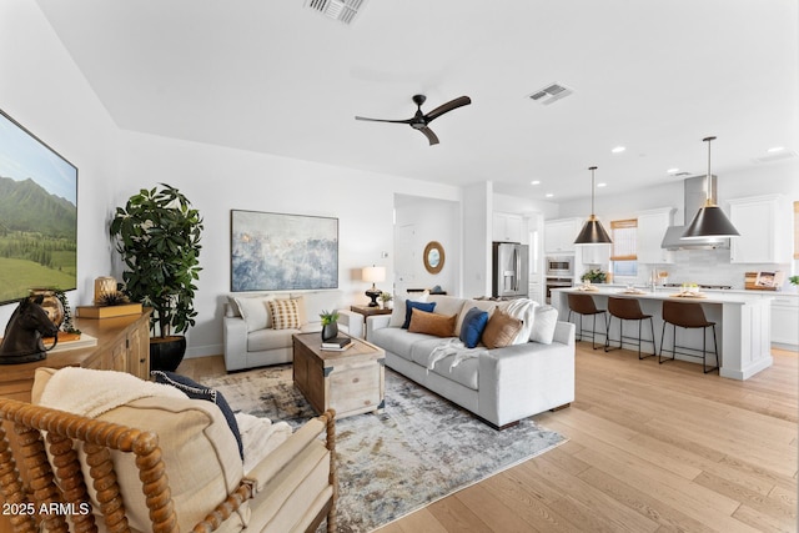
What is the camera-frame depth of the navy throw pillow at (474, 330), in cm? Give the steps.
Opposite edges: (479, 309), (465, 347)
Physical span across the view ≈ 37.9 cm
Apparent span = √((479 - 465)² + (347 - 309)²) = 40 px
Focal length ≈ 350 px
Distance from the camera = focal length × physical span / apparent span = 350 × 37.9 / 40 = 331.6 cm
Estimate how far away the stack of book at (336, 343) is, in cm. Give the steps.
Opposite edges: (321, 344), (352, 344)
Physical span across the view ≈ 26.4 cm
Apparent span = 352 - 321 = 31 px
Distance from the camera = focal length × physical span / apparent span = 350 × 26.4 / 31 = 298.1 cm
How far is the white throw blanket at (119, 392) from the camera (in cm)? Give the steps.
Opposite edges: (33, 383), (189, 398)
Physical span across the view ≈ 39.7 cm
Apparent span = √((189 - 33)² + (398 - 383)²) = 157 px
Distance from the camera = focal length × physical span / apparent span = 350 × 39.7 / 157 = 88.5 cm
